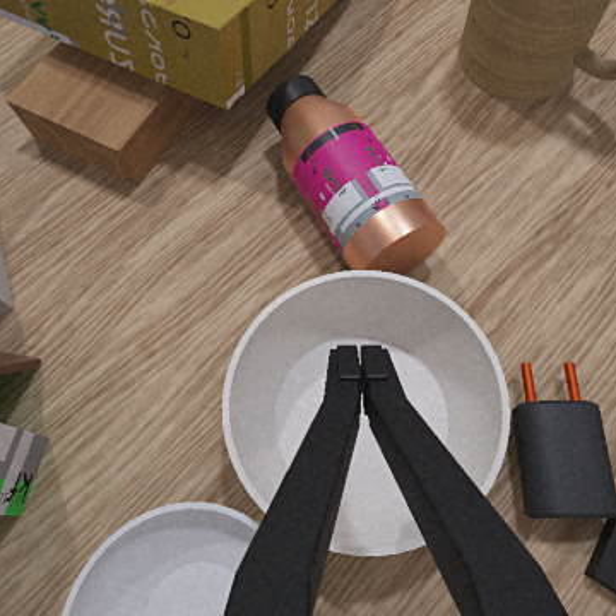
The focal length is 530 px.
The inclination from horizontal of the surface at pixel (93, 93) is 0°.
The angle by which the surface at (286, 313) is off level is 79°.
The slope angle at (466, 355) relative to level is 74°.
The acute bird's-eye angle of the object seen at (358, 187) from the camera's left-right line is 61°.
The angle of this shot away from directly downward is 23°.
